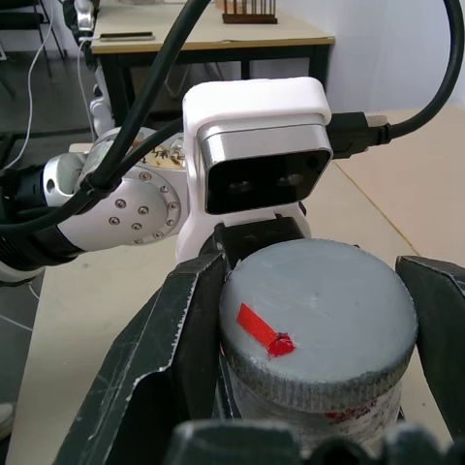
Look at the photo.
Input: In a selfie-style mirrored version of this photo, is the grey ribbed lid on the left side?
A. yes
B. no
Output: A. yes
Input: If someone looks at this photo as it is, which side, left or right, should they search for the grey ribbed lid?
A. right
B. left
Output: A. right
